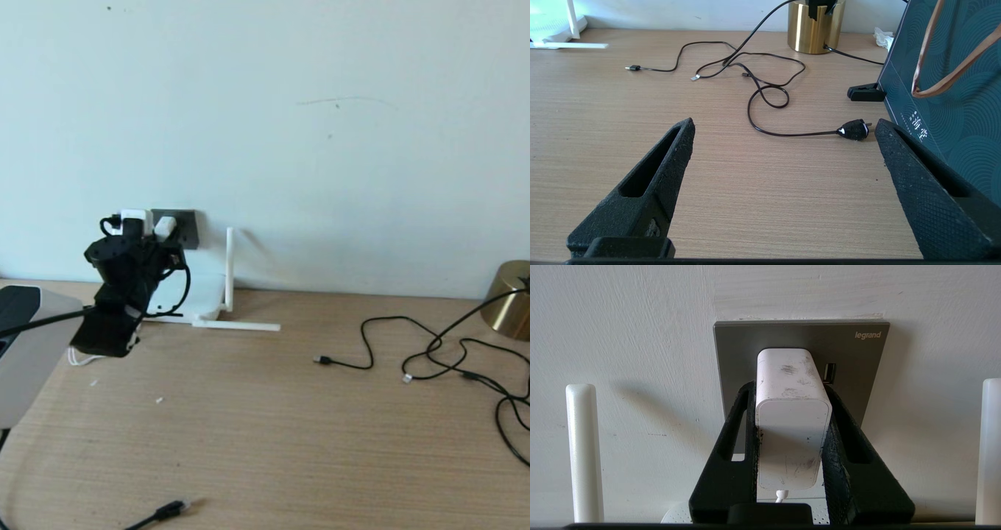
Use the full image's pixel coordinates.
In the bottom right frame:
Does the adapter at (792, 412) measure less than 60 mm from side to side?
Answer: yes
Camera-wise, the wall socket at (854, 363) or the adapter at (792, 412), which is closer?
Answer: the adapter
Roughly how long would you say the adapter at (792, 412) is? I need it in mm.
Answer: 71 mm
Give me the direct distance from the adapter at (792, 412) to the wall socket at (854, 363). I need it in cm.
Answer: 5.6 cm
